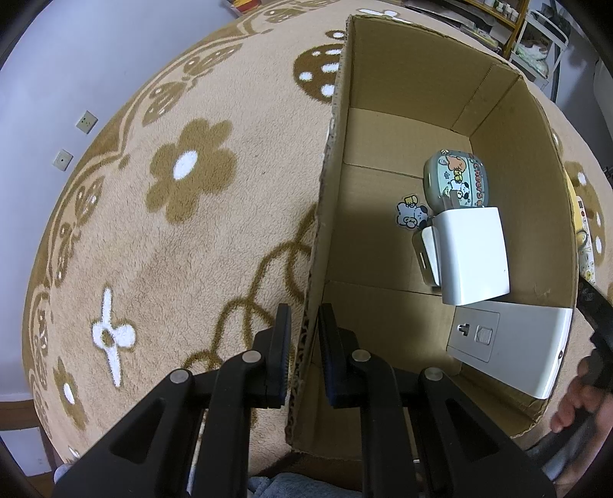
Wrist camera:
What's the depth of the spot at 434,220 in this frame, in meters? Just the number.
0.144
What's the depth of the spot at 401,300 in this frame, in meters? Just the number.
0.169
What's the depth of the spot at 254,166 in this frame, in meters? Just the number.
0.200
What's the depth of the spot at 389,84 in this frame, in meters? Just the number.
0.157
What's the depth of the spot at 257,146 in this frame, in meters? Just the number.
0.204
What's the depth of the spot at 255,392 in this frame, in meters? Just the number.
0.066
